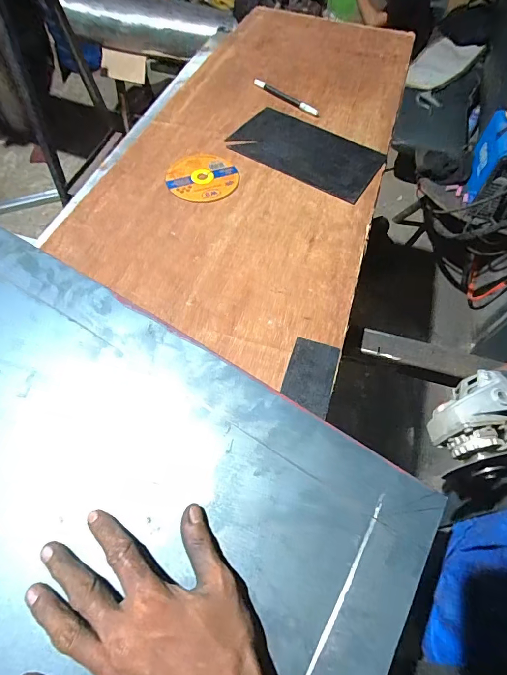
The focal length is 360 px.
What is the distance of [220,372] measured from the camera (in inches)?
14.46

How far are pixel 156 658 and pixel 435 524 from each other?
0.763 feet

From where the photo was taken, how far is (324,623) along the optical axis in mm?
272

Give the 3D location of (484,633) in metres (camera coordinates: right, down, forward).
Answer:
(0.208, 0.266, 0.317)

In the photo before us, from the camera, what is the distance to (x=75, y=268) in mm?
445

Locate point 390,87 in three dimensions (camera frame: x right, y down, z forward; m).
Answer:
(0.269, -0.492, 0.699)

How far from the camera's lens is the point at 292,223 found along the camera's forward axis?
0.494 m

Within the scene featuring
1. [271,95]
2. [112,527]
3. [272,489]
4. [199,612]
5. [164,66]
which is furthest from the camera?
[164,66]

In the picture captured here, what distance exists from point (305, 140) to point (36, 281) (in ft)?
1.479

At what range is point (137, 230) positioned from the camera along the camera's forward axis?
0.483m

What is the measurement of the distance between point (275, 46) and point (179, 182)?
491 millimetres

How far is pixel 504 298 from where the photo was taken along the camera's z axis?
1.329 meters

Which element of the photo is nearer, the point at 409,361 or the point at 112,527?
the point at 112,527

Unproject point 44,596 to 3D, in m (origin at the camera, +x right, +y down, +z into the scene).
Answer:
(-0.149, 0.186, 0.272)

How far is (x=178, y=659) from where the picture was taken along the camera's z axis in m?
0.230

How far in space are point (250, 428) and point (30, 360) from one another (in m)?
0.231

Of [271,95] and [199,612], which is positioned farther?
[271,95]

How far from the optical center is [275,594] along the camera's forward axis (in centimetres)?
28.0

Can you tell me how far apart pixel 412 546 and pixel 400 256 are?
1.702 m

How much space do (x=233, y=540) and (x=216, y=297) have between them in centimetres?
24.9

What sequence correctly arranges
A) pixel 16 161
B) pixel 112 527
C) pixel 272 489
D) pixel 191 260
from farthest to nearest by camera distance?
1. pixel 16 161
2. pixel 191 260
3. pixel 272 489
4. pixel 112 527

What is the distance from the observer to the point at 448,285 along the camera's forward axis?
173.7 centimetres

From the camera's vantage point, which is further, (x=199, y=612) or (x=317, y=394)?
(x=317, y=394)
